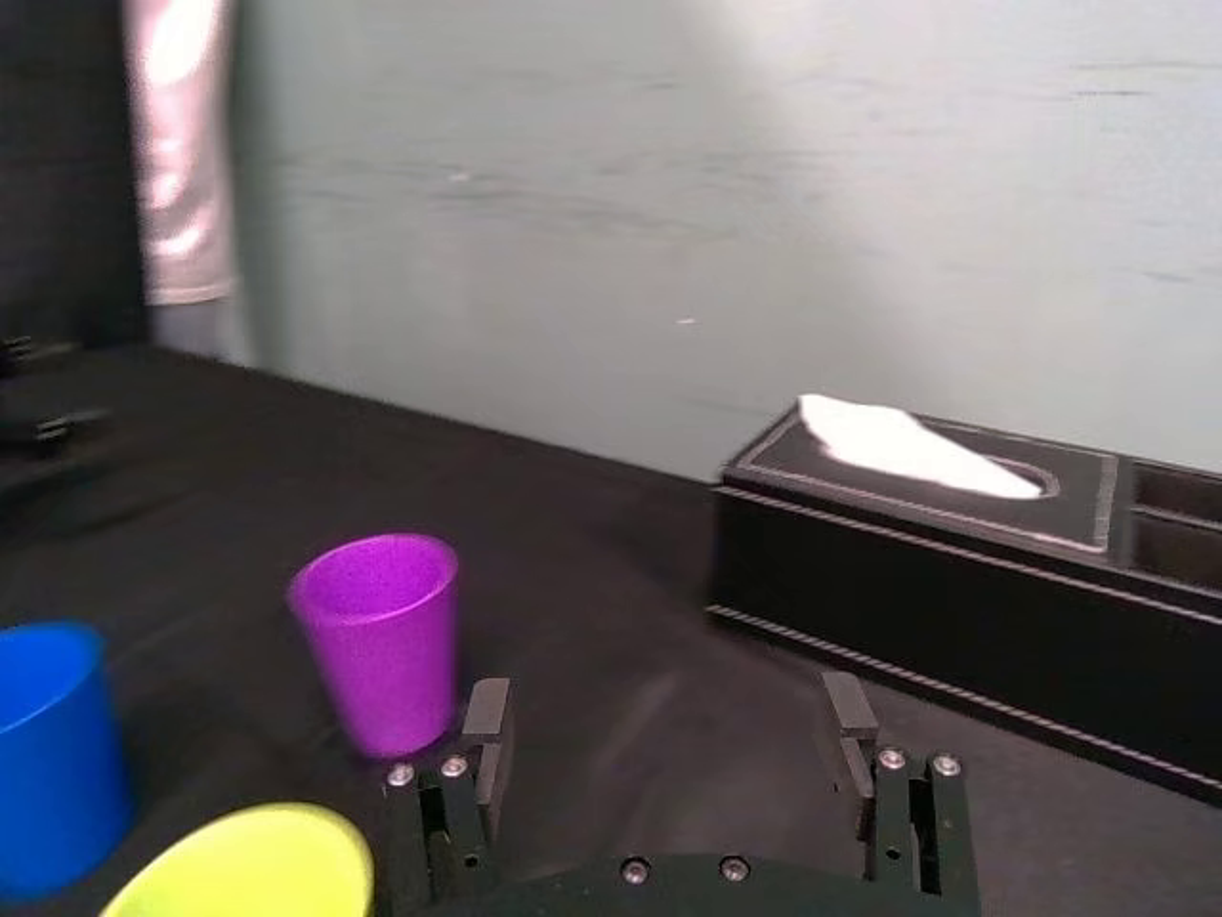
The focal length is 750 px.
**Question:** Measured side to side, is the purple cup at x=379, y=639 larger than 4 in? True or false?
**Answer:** False.

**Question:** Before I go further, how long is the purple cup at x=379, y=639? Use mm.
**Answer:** 96 mm.

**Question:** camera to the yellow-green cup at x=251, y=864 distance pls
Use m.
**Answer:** 0.206 m.

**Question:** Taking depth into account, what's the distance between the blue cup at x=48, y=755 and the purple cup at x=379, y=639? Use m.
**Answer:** 0.112 m.

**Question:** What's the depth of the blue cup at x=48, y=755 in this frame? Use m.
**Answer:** 0.252 m.

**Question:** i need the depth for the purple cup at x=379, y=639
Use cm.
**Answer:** 29.3 cm.

